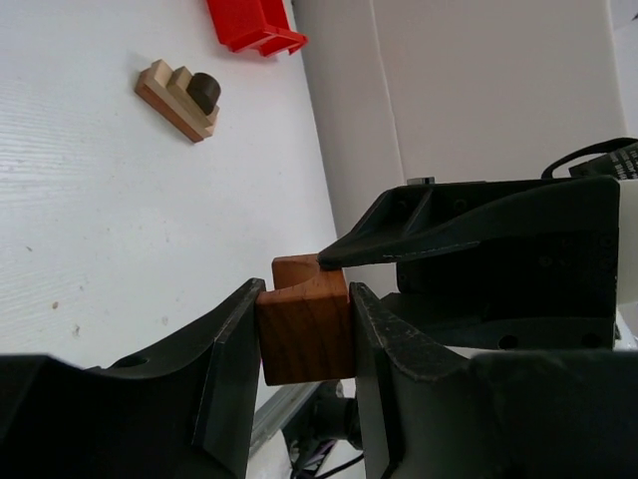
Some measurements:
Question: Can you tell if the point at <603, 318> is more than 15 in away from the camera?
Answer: No

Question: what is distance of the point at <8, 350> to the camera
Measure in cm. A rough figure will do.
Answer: 27 cm

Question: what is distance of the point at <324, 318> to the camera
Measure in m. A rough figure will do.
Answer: 0.13 m

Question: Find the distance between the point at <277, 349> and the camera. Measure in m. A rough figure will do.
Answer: 0.13 m

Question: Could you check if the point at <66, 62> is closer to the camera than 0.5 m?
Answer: Yes

